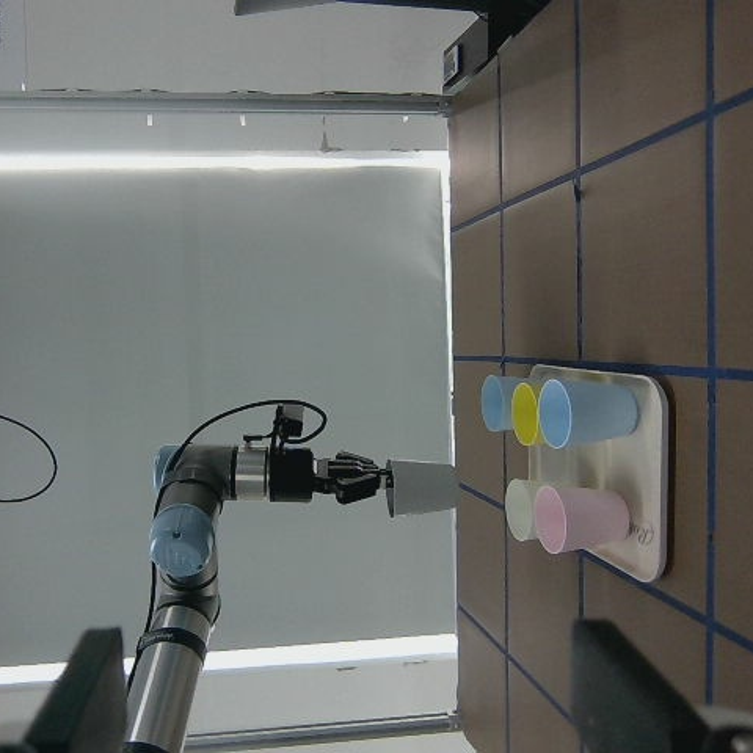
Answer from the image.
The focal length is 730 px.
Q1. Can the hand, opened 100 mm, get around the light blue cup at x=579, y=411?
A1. Yes.

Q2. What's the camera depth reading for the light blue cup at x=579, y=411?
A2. The camera is separated from the light blue cup at x=579, y=411 by 775 mm.

